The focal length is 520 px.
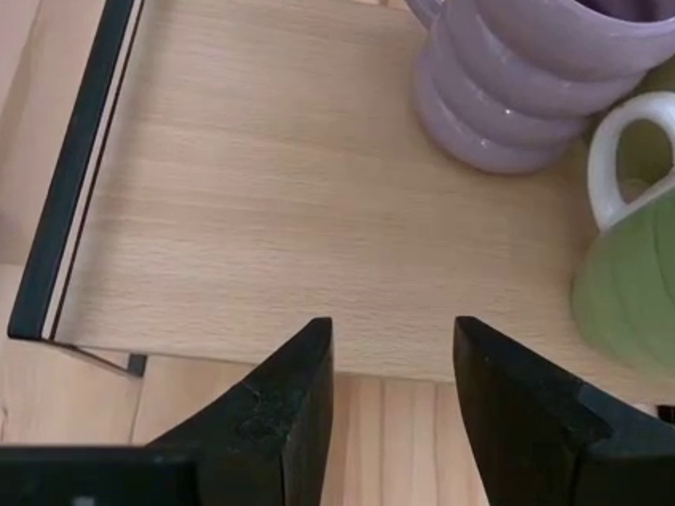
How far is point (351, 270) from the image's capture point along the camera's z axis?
236 millimetres

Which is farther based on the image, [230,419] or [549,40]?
[549,40]

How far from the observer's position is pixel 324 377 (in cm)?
8.6

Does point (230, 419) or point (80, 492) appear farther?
point (230, 419)

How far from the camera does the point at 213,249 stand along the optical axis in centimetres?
22.9

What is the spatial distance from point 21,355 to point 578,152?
14.21 inches

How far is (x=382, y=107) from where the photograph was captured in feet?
0.862

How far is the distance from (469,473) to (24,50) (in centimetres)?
45.8

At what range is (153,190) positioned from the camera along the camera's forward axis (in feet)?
0.763

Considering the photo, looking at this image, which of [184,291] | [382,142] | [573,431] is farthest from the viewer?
[382,142]

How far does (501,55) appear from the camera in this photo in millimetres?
183

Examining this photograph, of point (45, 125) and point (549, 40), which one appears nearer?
point (549, 40)

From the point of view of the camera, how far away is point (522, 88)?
0.623ft

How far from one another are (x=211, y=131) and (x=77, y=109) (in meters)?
0.059

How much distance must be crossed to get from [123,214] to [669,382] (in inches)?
10.43

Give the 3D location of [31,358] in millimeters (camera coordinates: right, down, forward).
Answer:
(-198, 68, 339)

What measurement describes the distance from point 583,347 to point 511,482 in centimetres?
18.9

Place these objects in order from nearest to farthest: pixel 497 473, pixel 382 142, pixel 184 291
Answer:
pixel 497 473, pixel 184 291, pixel 382 142

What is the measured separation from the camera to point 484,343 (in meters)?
0.090

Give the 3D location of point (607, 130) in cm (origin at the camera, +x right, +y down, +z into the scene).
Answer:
(11.4, -5.2, 21.5)

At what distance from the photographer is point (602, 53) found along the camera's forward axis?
6.50 inches

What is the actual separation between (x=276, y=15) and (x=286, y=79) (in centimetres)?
3.9

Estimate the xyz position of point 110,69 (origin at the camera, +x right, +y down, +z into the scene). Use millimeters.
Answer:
(-93, -75, 212)
